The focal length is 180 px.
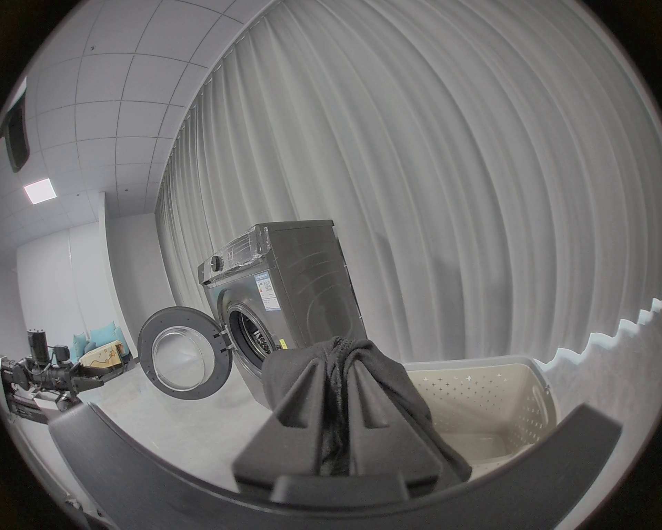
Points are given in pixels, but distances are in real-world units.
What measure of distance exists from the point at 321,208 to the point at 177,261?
9.434 ft

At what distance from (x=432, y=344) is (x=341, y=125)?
107.1cm

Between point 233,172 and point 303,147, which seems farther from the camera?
point 233,172

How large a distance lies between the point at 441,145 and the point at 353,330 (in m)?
0.793

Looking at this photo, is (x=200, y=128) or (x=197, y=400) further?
(x=200, y=128)

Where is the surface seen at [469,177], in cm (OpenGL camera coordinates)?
(47.6, 30.2, -48.5)

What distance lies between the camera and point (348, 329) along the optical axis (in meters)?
0.698

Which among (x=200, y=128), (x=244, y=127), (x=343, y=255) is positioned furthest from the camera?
(x=200, y=128)

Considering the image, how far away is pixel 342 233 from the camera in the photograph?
775 mm

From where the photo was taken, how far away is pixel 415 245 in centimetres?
66.8

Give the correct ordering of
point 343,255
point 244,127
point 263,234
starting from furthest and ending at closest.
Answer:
1. point 244,127
2. point 343,255
3. point 263,234

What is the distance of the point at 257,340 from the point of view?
813 millimetres

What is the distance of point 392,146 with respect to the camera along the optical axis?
61.2cm

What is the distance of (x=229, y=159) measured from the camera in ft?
3.638

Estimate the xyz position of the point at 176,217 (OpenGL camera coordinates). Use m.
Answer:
(-2.231, 0.670, -2.016)

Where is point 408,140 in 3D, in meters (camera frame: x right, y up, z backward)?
(0.284, 0.461, -0.550)

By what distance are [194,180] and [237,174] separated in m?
0.803

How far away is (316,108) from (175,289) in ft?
13.420

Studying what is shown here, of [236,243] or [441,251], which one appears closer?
[236,243]

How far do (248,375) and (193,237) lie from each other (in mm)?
1732

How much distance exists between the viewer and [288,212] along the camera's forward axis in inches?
40.30

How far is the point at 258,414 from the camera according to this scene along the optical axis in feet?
2.470

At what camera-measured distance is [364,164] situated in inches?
25.34
